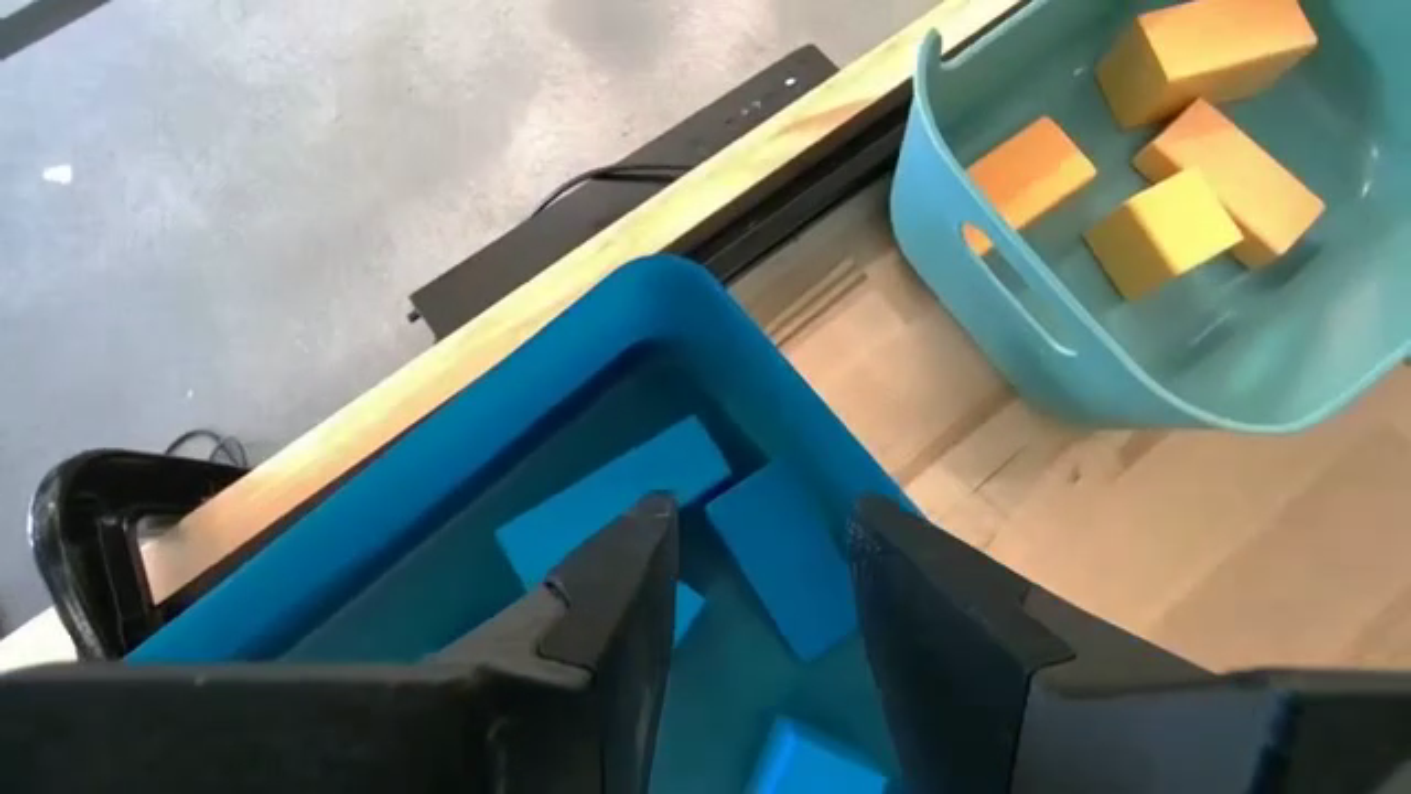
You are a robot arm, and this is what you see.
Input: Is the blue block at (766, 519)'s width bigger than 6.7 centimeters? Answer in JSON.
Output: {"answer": false}
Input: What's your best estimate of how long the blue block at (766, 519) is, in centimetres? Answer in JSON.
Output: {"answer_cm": 6.1}
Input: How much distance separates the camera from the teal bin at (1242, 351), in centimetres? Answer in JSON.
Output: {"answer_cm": 25.6}
